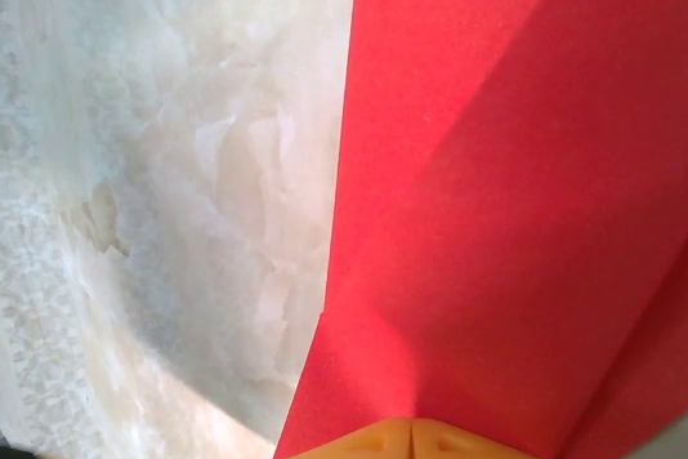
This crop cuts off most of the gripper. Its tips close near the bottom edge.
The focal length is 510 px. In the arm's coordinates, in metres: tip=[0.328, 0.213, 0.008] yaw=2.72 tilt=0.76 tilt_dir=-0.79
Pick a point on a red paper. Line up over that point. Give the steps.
Red paper: at (496, 271)
Spot straight below the gripper: (419, 440)
Gap right in the picture: about 0.016 m
Gap up in the picture: about 0.036 m
Picture right, in the arm's axes = (cos(yaw), sin(yaw)) = (cos(2.72), sin(2.72)) = (-0.912, 0.409)
Picture up, in the arm's axes = (-sin(yaw), cos(yaw)) = (-0.409, -0.912)
Move = gap right * picture right + gap up * picture up = 0.016 * (-0.912, 0.409) + 0.036 * (-0.409, -0.912) = (-0.029, -0.026) m
Goal = tip + move = (0.328, 0.213) + (-0.029, -0.026) = (0.299, 0.187) m
Distance to move = sqrt((-0.029)^2 + (-0.026)^2) = 0.039 m
Lined up already (within 0.02 m)? 0.039 >= 0.02, so no
